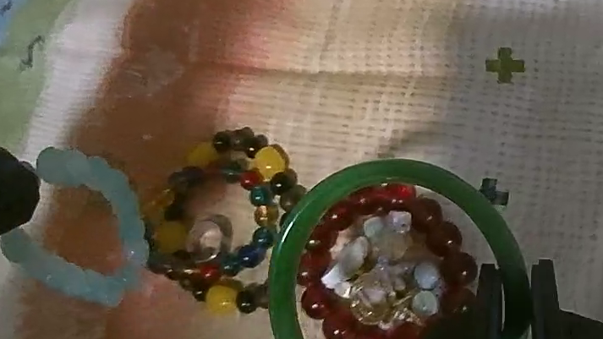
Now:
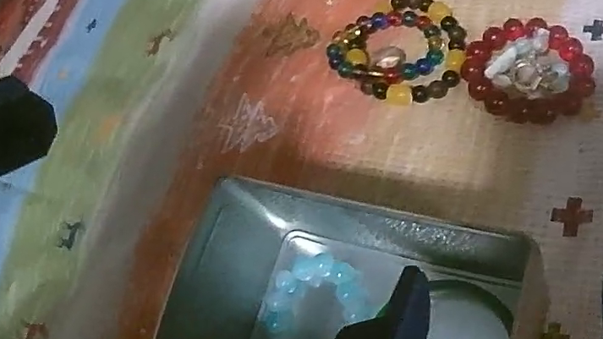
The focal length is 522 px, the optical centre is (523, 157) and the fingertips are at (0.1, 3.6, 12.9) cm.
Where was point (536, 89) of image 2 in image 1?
[390, 314]
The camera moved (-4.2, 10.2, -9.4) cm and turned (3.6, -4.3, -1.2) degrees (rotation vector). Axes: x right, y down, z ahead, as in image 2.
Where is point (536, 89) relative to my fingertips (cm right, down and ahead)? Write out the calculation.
Same point in image 1: (390, 314)
Lens distortion: small
Corrected for the turn = (390, 314) rotated by (-3.6, 4.3, 1.2) degrees = (425, 345)
Parallax in y = 345 - 89 = 256 px
Pixels from centre = 345 - 157 = 188 px
Depth = (focal length * move down - pixels from centre * move ahead) / parallax = (522 * 10.2 - 188 * (-9.4)) / 256 = (5324.4 - (-1767.2)) / 256 = 7091.6 / 256 = 27.7 cm
Right of the camera = (x - centre x) * depth / focal length = (536 - 523) * 27.7 / 522 = 0.7 cm
Down from the camera = (y - centre y) * depth / focal length = (89 - 157) * 27.7 / 522 = -3.6 cm
Offset = (right, down, depth) - fingertips = (0.7, -3.6, 27.7) - (0.1, 3.6, 12.9) = (0.6, -7.2, 14.8) cm
Would the fingertips close on that exact spot? no
